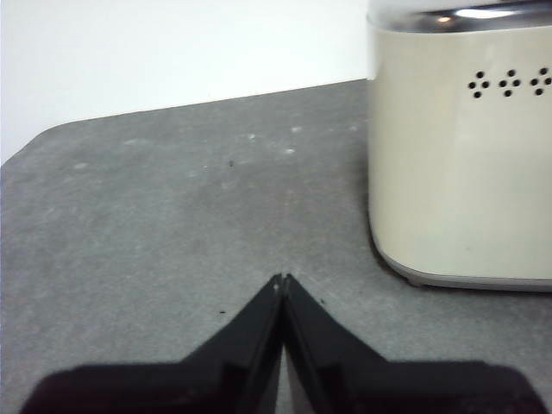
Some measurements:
Estimate the camera's range to point <121, 251>.

About 356 millimeters.

Depth estimate for point <189, 171>, please.

About 479 millimeters.

Tell me: point <264, 112> or point <334, 335>, which is nearer the camera?

Point <334, 335>.

